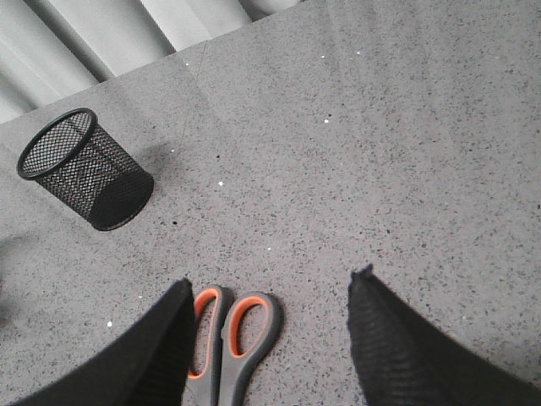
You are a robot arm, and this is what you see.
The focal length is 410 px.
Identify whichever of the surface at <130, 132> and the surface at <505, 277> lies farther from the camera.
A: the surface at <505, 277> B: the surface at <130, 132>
B
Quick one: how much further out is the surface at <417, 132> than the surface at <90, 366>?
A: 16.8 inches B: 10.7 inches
B
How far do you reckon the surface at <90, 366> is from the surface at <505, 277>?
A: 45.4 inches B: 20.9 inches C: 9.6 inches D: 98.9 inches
C
